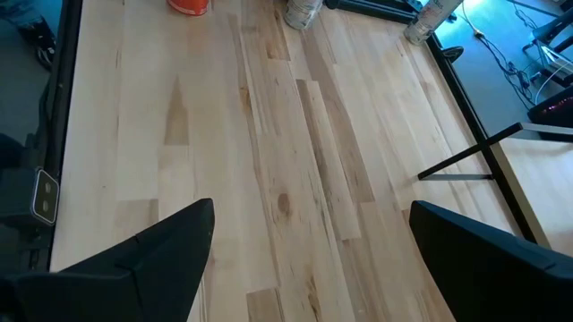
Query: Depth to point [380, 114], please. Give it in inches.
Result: 21.6 in
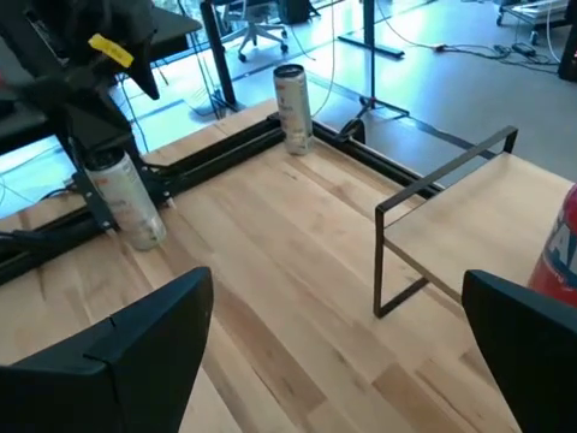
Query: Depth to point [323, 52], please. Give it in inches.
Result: 134.6 in
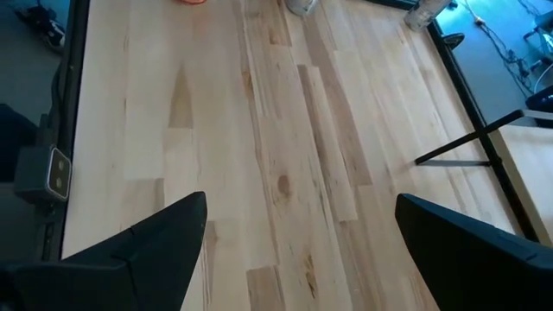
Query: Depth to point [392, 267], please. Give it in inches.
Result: 15.9 in
